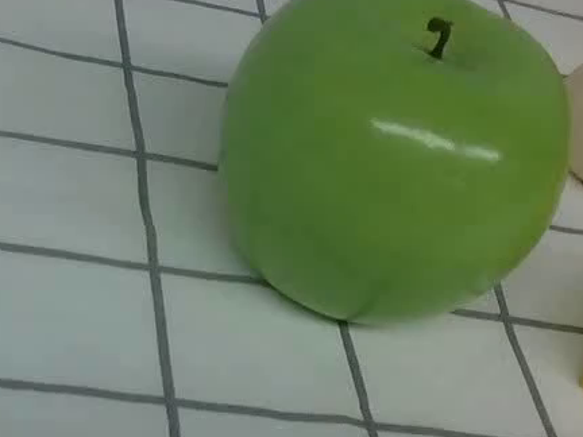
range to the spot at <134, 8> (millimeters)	355
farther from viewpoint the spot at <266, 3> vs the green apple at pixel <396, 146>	spot at <266, 3>
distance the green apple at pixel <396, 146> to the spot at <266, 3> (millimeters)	151
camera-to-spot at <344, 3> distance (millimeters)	268
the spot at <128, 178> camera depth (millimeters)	297
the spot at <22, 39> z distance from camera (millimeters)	323
